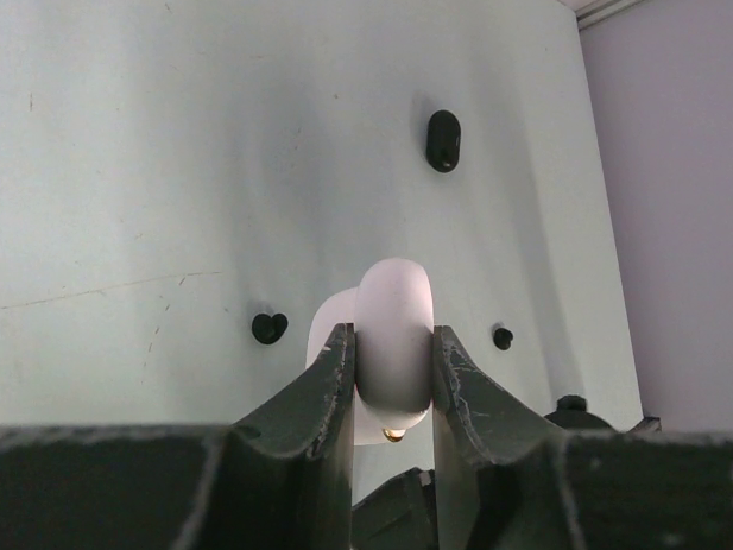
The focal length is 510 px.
Query: How far does the surface at (457, 353) lie from the point of view of this shot (metres)?
Result: 0.118 m
Query: Looking at this photo, what's the depth of the surface at (652, 286) (metres)?
Result: 0.843 m
Query: Would you say the surface at (510, 11) sits under 0.33 m away from the camera? (yes/no)
Result: no
Query: Range to the surface at (101, 330) (metres)?
Result: 0.304 m
Query: Give me the range from the camera to the surface at (435, 290). Report lengths in metres.
Result: 0.506 m
Query: How much distance lies between the surface at (510, 11) and the surface at (101, 330), point to point (metres)?
Result: 0.655 m
Query: Compare the depth of the surface at (702, 26) and the surface at (307, 241). Which is farther?
Result: the surface at (702, 26)
